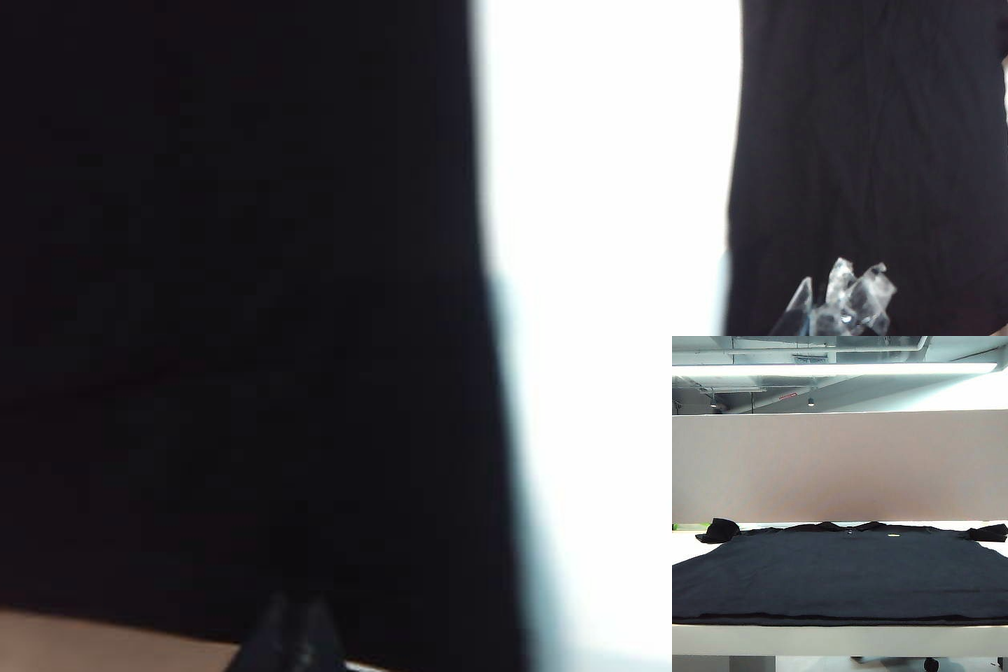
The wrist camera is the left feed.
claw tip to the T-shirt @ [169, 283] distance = 16.5 cm.
